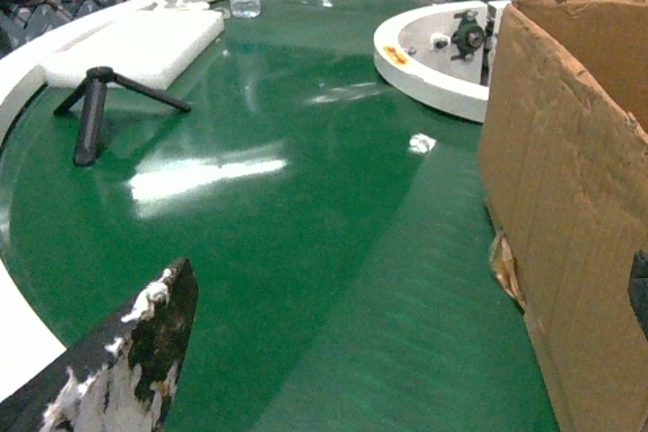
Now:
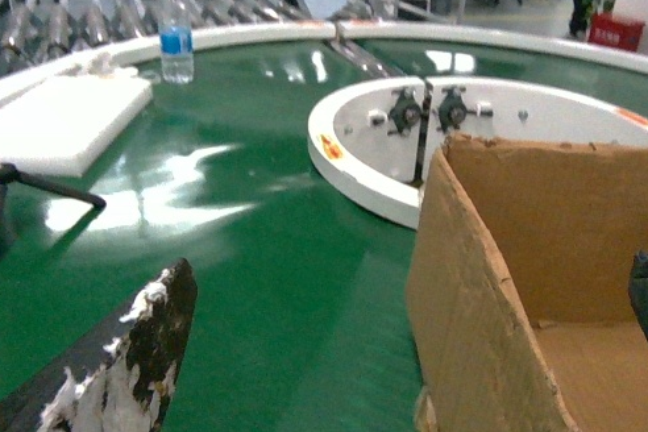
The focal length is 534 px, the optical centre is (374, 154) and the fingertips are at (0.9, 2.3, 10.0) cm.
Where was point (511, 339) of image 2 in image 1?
[589, 116]
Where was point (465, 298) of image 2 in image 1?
[540, 118]
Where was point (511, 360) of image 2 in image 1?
[588, 136]
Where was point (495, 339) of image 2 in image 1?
[572, 128]
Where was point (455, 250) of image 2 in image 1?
[528, 83]
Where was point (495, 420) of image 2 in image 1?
[573, 201]
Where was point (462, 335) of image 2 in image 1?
[538, 154]
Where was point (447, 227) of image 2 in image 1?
[519, 65]
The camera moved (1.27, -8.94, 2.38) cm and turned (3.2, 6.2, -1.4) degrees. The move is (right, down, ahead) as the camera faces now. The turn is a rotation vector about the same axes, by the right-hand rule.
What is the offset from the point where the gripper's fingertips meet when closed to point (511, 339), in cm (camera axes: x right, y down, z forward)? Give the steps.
Same point in image 1: (589, 116)
Lens distortion: small
Corrected for the turn = (589, 116) rotated by (-3.2, -6.2, 1.4) degrees = (524, 151)
Parallax in y = 151 - 339 = -188 px
Pixels from centre = 151 - 154 = -3 px
Depth = (focal length * move down - pixels from centre * move ahead) / parallax = (534 * (-8.94) - (-3) * 2.38) / (-188) = (-4773.96 - (-7.14)) / (-188) = -4766.82 / (-188) = 25.4 cm
Right of the camera = (x - centre x) * depth / focal length = (511 - 374) * 25.4 / 534 = 6.5 cm
Down from the camera = (y - centre y) * depth / focal length = (339 - 154) * 25.4 / 534 = 8.8 cm
From the fingertips = (right, down, depth) - fingertips = (6.5, 8.8, 25.4) - (0.9, 2.3, 10.0) = (5.6, 6.5, 15.4) cm
Between the fingers? no
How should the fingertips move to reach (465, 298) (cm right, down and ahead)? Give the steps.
Same point in image 1: (540, 118)
Lens distortion: small
Corrected for the turn = (540, 118) rotated by (-3.2, -6.2, 1.4) degrees = (479, 152)
Parallax in y = 152 - 298 = -146 px
Pixels from centre = 152 - 154 = -2 px
Depth = (focal length * move down - pixels from centre * move ahead) / parallax = (534 * (-8.94) - (-2) * 2.38) / (-146) = (-4773.96 - (-4.76)) / (-146) = -4769.2 / (-146) = 32.7 cm
Right of the camera = (x - centre x) * depth / focal length = (465 - 374) * 32.7 / 534 = 5.6 cm
Down from the camera = (y - centre y) * depth / focal length = (298 - 154) * 32.7 / 534 = 8.8 cm
From the fingertips = (right, down, depth) - fingertips = (5.6, 8.8, 32.7) - (0.9, 2.3, 10.0) = (4.7, 6.5, 22.7) cm
Between the fingers? no
